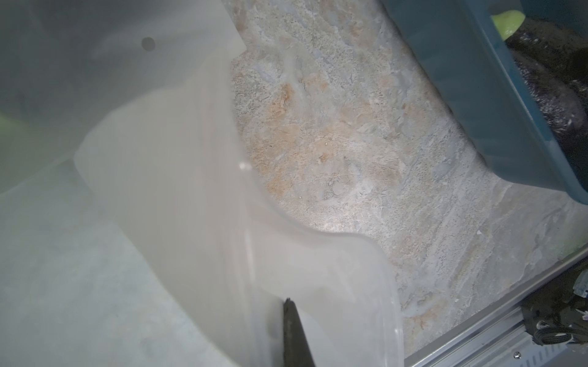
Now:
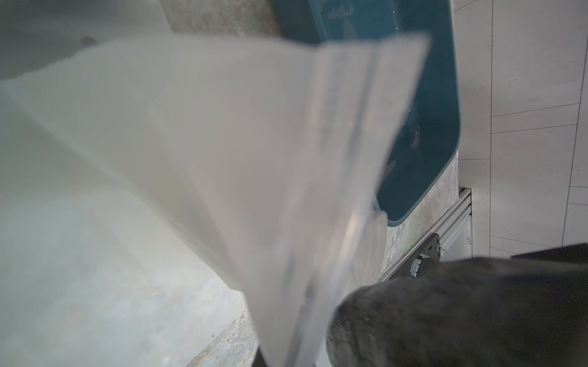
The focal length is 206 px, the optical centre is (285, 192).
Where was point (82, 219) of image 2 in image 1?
[151, 217]
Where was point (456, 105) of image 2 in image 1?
out of view
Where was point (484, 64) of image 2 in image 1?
out of view
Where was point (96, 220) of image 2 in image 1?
[162, 218]
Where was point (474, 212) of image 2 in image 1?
out of view
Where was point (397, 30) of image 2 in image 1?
out of view
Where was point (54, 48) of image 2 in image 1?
[110, 56]
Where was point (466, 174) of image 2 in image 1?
out of view
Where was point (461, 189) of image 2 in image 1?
out of view
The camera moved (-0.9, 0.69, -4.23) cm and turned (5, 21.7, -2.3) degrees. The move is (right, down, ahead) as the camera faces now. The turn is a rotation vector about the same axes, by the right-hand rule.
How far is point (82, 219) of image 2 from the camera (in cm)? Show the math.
Same point in image 1: (151, 217)
Lens distortion: small
Without the rotation = (151, 217) rotated by (-5, -21.7, 2.3) degrees = (-13, 242)
Parallax in x = -13 - 82 = -95 px
Pixels from centre = -13 - 285 = -298 px
Depth = (focal length · move right - pixels from centre · move ahead) / parallax = (206 · (-0.9) - (-298) · (-4.23)) / (-95) = (-185.4 - 1260.54) / (-95) = -1445.94 / (-95) = 15.2 cm
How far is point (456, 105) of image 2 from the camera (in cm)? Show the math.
Same point in image 1: out of view, so can't triangulate
Depth ≈ 32.1 cm
